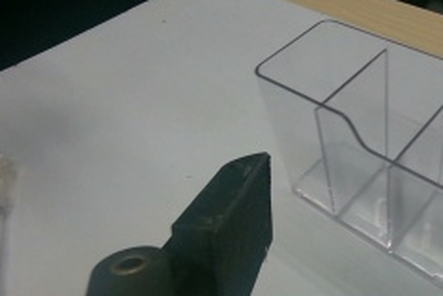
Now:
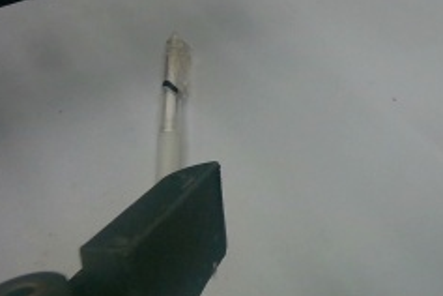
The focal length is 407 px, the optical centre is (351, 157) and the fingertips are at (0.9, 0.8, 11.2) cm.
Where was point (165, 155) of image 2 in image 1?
out of view
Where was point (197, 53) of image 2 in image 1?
[22, 165]
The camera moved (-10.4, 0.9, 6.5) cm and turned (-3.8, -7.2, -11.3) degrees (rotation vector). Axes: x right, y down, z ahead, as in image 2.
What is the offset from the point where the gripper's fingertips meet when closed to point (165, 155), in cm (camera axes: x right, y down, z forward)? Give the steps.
In image 1: out of view, so can't triangulate
Depth ≈ 21.7 cm
Right of the camera = (x - centre x) * depth / focal length = (165 - 351) * 21.7 / 407 = -9.9 cm
Down from the camera = (y - centre y) * depth / focal length = (155 - 157) * 21.7 / 407 = -0.1 cm
From the fingertips = (right, down, depth) - fingertips = (-9.9, -0.1, 21.7) - (0.9, 0.8, 11.2) = (-10.8, -0.9, 10.5) cm
Between the fingers? no
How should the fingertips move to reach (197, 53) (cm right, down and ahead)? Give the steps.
In image 1: (22, 165)
Lens distortion: small
Without the rotation = (22, 165) rotated by (3.8, 7.2, 11.3) degrees = (104, 84)
Disparity in x = 104 - 197 = -93 px
Pixels from centre = 104 - 351 = -247 px
Depth = (focal length * move right - pixels from centre * move ahead) / disparity = (407 * (-10.4) - (-247) * 6.5) / (-93) = (-4232.8 - (-1605.5)) / (-93) = -2627.3 / (-93) = 28.3 cm
Right of the camera = (x - centre x) * depth / focal length = (197 - 351) * 28.3 / 407 = -10.7 cm
Down from the camera = (y - centre y) * depth / focal length = (53 - 157) * 28.3 / 407 = -7.2 cm
From the fingertips = (right, down, depth) - fingertips = (-10.7, -7.2, 28.3) - (0.9, 0.8, 11.2) = (-11.6, -8.0, 17.1) cm
Between the fingers? no
